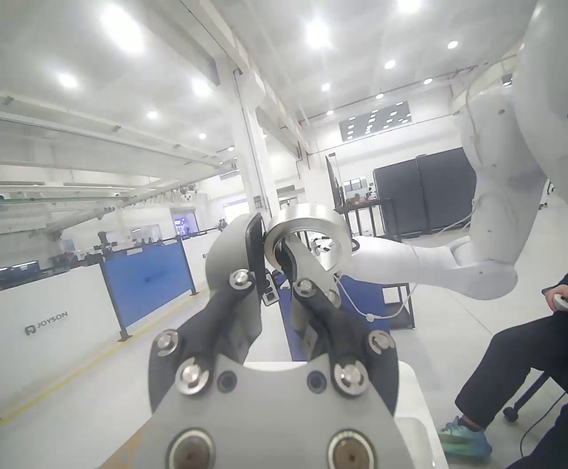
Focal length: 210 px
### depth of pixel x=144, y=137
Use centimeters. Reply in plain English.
In this image, the depth of pixel x=144, y=137 is roughly 436.3 cm.

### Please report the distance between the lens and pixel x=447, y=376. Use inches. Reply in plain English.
Pixel x=447, y=376 is at a depth of 48.0 in.

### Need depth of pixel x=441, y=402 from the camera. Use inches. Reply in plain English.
The z-distance from the camera to pixel x=441, y=402 is 42.3 in.

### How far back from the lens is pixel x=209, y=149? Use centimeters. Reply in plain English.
The camera sees pixel x=209, y=149 at a depth of 580.9 cm.

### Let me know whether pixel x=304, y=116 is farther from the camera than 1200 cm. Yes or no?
No.

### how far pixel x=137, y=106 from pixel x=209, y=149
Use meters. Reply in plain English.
Between pixel x=137, y=106 and pixel x=209, y=149, the distance is 2.138 m.

